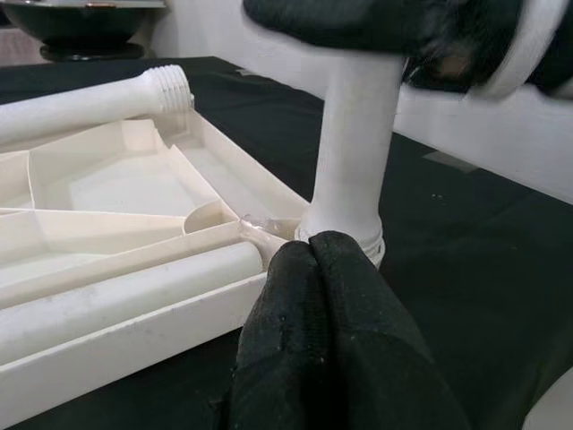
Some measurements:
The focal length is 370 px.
**Question:** What's the z-distance of pixel column 9, row 164 from the camera?
**Answer:** 0.288 m

**Question:** What's the z-distance of pixel column 245, row 198 from the camera?
**Answer:** 0.326 m

**Question:** What's the z-distance of pixel column 337, row 144 from the camera?
**Answer:** 0.190 m

